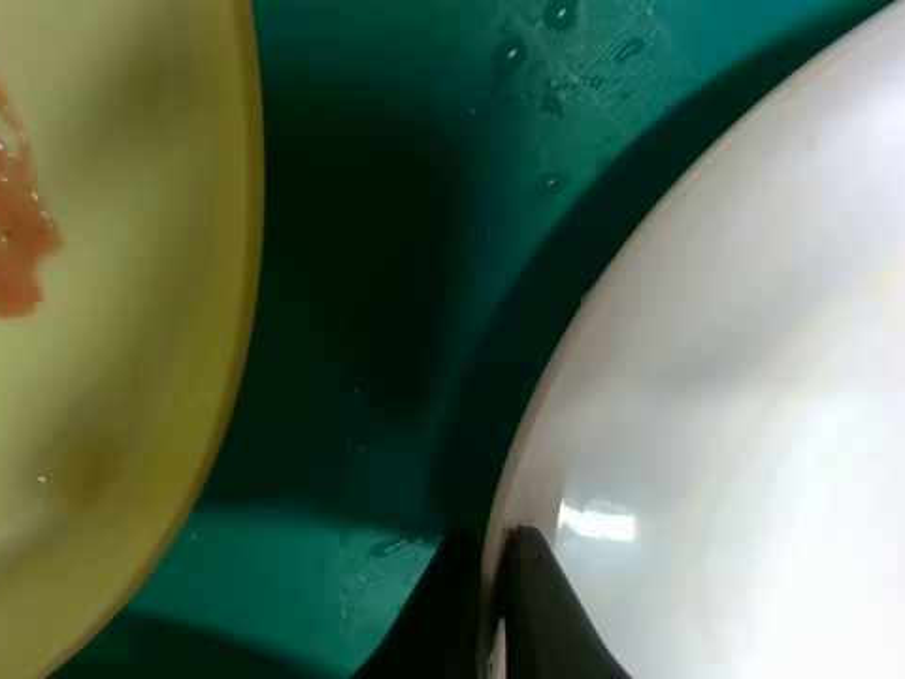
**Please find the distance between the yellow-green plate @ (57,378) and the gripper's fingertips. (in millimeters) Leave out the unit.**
66

